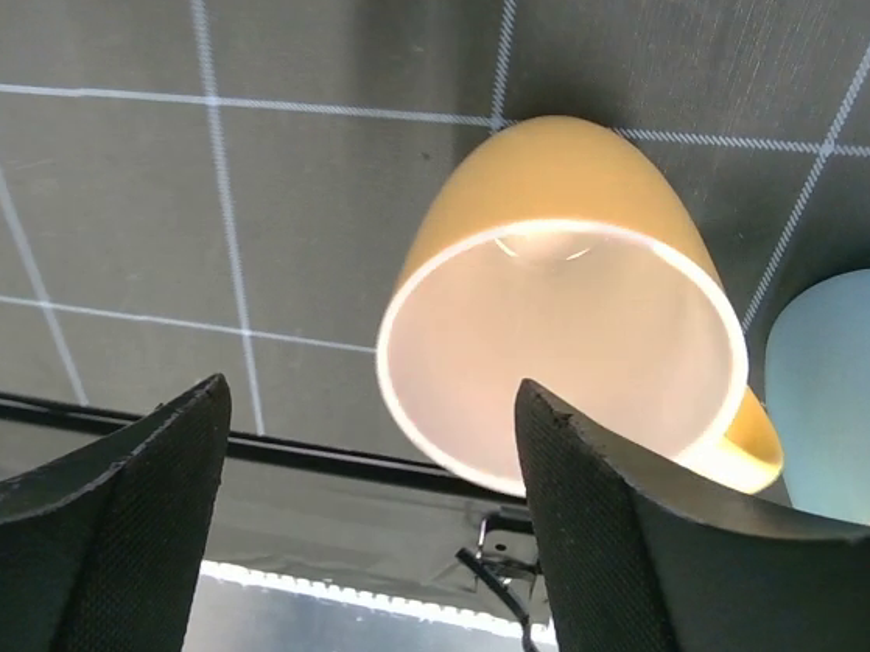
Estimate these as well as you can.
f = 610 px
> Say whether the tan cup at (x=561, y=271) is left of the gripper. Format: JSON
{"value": false}
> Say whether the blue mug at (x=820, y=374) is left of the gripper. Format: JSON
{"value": false}
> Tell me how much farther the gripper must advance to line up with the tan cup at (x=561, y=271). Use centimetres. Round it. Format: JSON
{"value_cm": 7}
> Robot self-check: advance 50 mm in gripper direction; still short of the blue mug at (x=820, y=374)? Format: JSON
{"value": false}
